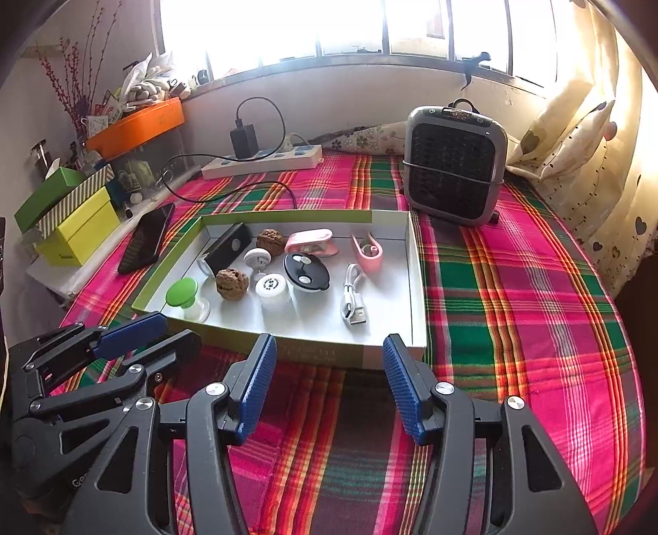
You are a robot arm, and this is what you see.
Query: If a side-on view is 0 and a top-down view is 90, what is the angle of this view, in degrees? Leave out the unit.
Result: 43
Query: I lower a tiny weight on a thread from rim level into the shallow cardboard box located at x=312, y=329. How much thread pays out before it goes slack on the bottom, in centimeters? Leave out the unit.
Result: 3.4
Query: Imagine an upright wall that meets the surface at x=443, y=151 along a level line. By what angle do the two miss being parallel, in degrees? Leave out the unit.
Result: 4
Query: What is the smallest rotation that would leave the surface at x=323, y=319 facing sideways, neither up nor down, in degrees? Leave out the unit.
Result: 90
